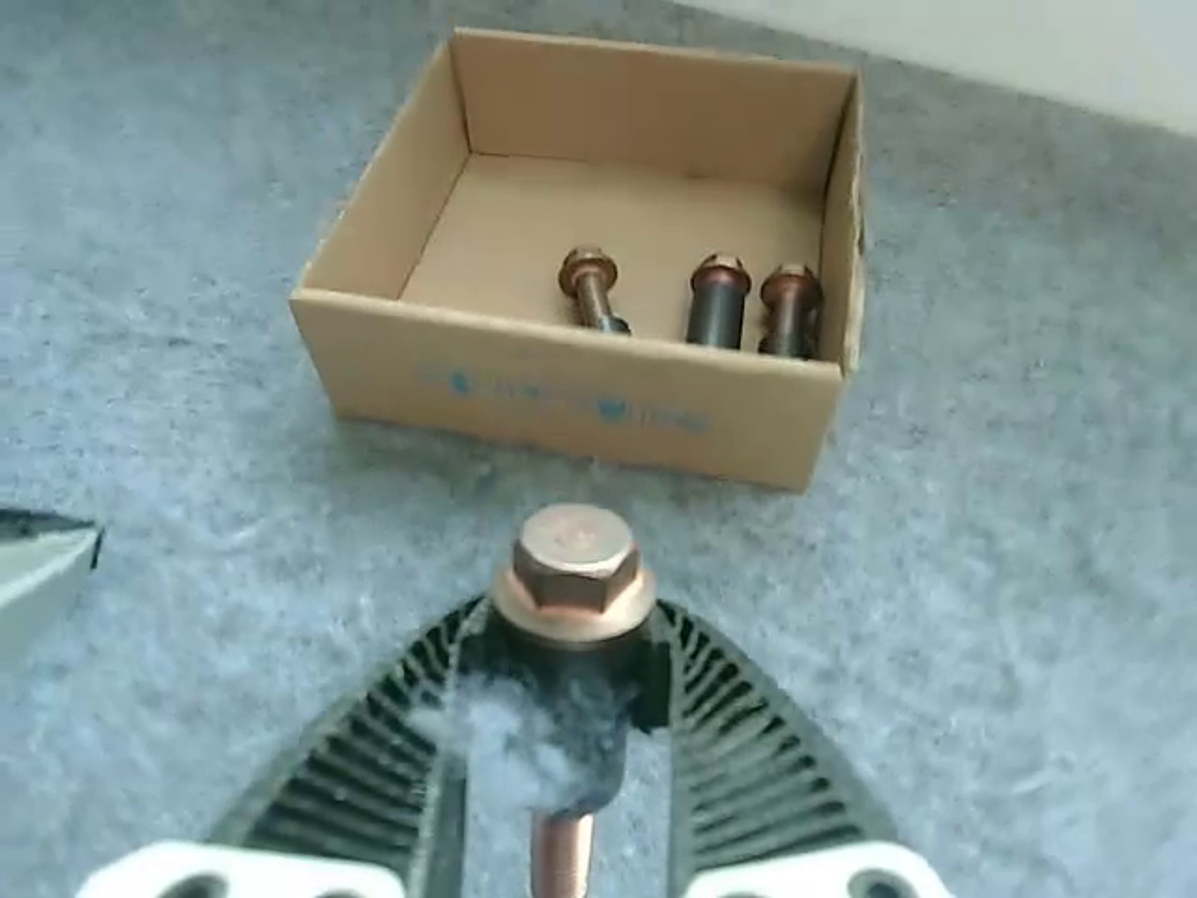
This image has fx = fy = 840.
Question: Can you tell how far the cardboard box is from the camera? Tell me briefly.
Answer: About 24.2 cm.

Question: need width of the cardboard box
Tell me briefly.
Answer: My estimate is 15.9 cm.

Question: If I'm looking through this camera, how far away is the bolt? Tell me briefly.
Answer: Approximately 10.4 cm.

